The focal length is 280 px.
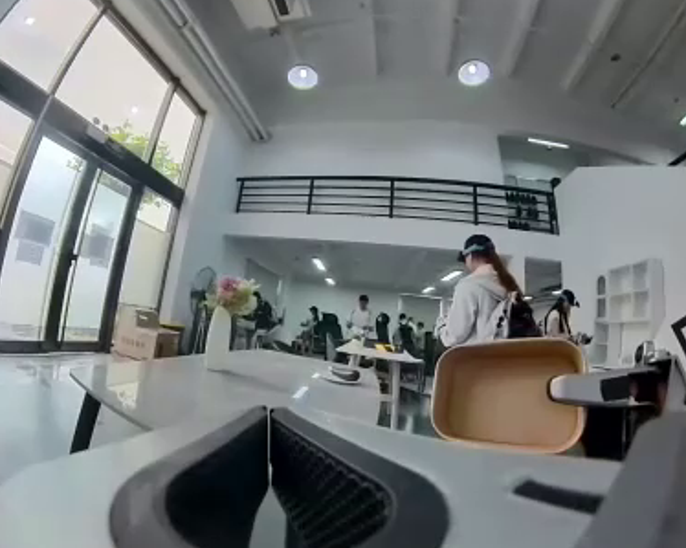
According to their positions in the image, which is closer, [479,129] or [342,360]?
[342,360]

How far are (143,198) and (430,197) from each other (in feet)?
14.677

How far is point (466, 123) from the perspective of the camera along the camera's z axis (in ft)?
15.976

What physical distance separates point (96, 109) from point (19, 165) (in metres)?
1.193

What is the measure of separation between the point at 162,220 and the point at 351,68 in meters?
4.440

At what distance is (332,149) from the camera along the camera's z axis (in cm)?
500.7

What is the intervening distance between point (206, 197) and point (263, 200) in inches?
46.32

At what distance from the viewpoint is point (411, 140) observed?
16.101 ft

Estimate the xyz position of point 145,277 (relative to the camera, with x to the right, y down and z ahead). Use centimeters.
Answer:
(-268.9, 5.3, 317.2)

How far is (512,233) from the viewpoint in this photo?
172.74 inches

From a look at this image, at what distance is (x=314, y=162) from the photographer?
4.994 meters

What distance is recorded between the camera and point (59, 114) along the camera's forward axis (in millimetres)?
1577

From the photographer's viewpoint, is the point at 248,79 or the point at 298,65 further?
the point at 248,79

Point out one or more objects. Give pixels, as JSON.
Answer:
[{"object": "container", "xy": [510, 396]}]

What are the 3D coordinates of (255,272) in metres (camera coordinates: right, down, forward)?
(-2.004, -0.045, 6.214)

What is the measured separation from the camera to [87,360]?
2.129 m

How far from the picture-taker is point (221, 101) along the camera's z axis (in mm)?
4047

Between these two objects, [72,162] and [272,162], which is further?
[272,162]
